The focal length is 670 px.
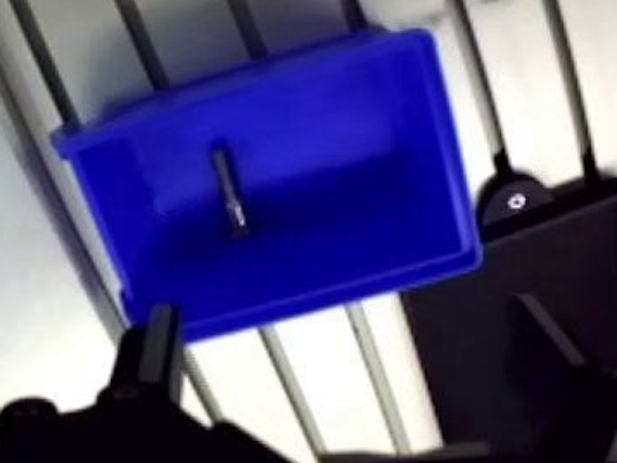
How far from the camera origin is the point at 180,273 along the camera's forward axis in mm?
324

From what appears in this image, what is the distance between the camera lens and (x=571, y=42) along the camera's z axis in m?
0.315

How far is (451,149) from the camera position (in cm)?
25.9

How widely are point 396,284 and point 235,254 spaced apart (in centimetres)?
8.4

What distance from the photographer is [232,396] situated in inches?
15.11

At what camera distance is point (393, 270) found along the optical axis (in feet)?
0.933

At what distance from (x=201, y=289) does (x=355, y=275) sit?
0.243 ft

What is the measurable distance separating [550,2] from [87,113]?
24.4 centimetres

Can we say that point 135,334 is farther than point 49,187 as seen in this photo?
No

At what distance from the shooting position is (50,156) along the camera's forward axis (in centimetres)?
32.3

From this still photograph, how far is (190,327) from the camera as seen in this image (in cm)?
29.1

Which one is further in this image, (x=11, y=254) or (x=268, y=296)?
(x=11, y=254)

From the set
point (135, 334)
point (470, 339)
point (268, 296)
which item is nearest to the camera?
point (135, 334)

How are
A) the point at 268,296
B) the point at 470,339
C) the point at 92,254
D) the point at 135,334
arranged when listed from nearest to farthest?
the point at 135,334 < the point at 268,296 < the point at 92,254 < the point at 470,339

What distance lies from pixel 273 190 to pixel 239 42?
0.076 m

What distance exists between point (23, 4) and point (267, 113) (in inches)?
5.38

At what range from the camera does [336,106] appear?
1.040 ft

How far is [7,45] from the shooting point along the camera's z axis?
0.987 ft

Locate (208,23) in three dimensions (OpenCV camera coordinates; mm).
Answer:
(-46, -100, 304)

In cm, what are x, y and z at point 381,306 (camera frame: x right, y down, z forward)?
(4.0, 4.1, 36.6)

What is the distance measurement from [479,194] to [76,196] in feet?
0.693

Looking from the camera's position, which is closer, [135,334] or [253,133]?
[135,334]

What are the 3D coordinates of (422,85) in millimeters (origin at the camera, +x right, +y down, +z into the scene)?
(46, -57, 256)
